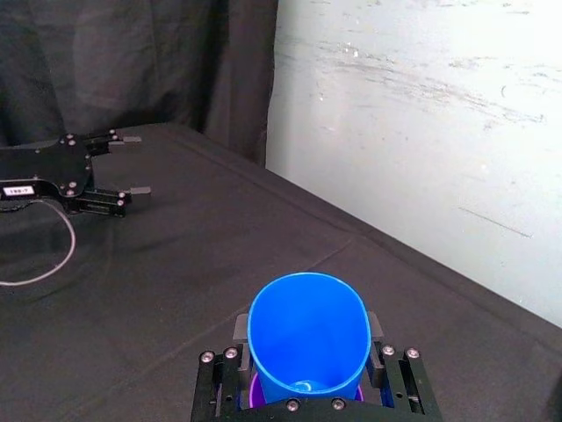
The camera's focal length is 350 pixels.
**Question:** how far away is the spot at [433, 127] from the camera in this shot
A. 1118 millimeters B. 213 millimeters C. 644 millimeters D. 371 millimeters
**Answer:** C

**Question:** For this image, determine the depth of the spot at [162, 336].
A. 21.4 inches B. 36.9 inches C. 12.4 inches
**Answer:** C

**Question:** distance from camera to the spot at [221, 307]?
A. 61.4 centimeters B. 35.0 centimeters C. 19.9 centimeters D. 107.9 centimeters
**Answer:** B

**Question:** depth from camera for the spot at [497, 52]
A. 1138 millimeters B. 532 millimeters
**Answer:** B

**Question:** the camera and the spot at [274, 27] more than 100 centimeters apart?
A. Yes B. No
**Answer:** B

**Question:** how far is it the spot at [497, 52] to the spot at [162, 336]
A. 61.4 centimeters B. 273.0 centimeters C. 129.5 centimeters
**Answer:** A

